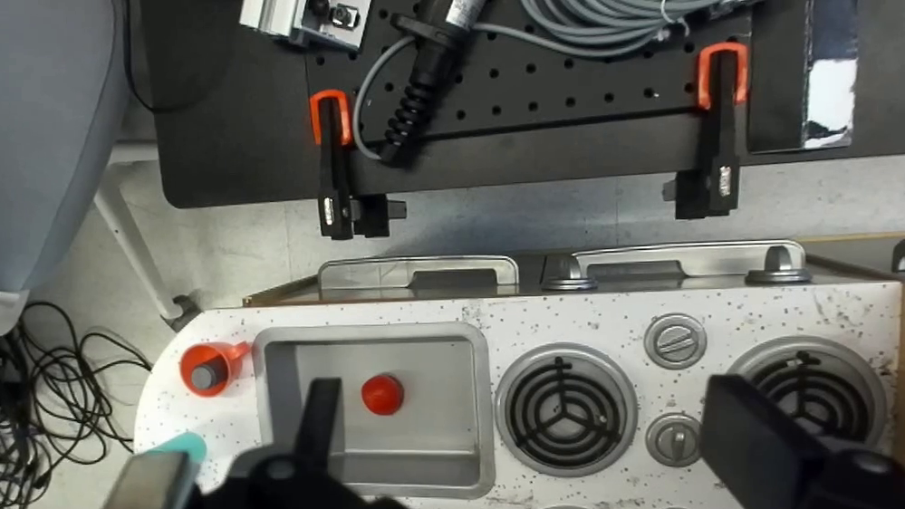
(1) If a gripper meant to grasp the leftmost of the orange mug at (211, 360) or the red ball at (380, 388) in the image slipped onto the other one, which did it end up grasping?
Solution: The red ball
(2) If the red ball at (380, 388) tows the orange mug at (211, 360) behind it, which way is the pair heading in the image, right or left?
Solution: Right
